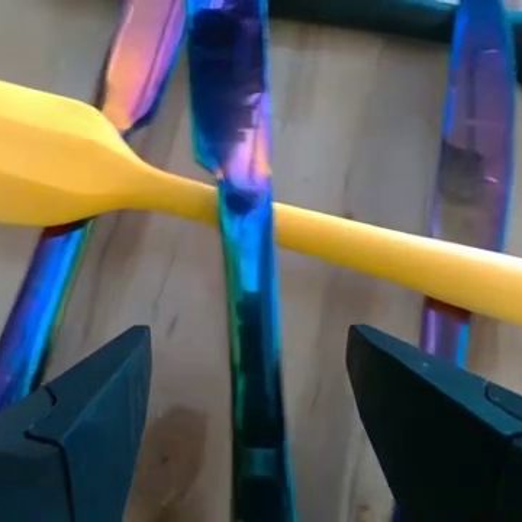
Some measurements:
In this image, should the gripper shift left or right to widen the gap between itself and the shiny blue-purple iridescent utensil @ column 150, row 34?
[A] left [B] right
B

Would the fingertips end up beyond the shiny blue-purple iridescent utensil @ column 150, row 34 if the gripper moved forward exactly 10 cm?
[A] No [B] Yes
B

